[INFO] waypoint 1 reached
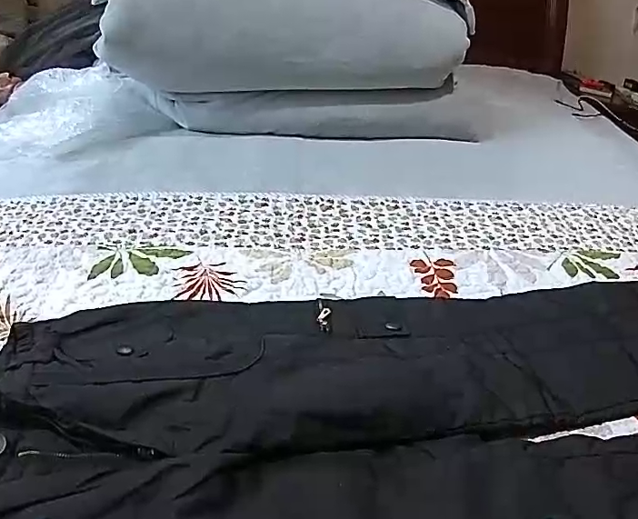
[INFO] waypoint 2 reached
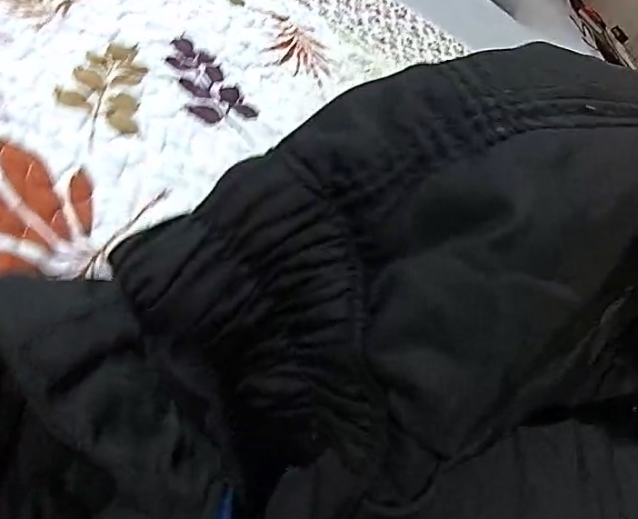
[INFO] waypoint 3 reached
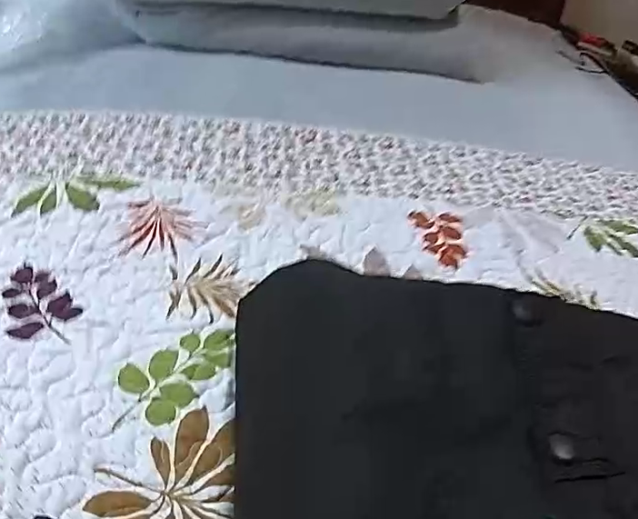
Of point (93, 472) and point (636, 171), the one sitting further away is point (636, 171).
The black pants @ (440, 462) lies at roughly 10.0 inches from the camera.
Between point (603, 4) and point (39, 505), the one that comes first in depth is point (39, 505).
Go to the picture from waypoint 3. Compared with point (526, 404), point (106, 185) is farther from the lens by 10.1 inches.
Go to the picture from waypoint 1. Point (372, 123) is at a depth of 39.7 inches.
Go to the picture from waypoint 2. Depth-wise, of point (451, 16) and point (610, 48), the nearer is point (451, 16).
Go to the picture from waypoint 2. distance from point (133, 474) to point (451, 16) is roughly 32.3 inches
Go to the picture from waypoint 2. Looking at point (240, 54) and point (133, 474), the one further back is point (240, 54).
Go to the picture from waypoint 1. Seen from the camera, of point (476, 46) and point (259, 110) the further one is point (476, 46).
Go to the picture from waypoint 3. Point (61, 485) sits 10.5 inches from the camera.
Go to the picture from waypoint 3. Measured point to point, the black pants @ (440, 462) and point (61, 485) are 8.1 inches apart.
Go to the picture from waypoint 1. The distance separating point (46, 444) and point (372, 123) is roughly 32.2 inches.
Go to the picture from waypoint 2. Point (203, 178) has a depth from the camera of 9.4 inches.
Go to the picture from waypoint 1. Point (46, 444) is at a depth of 13.5 inches.
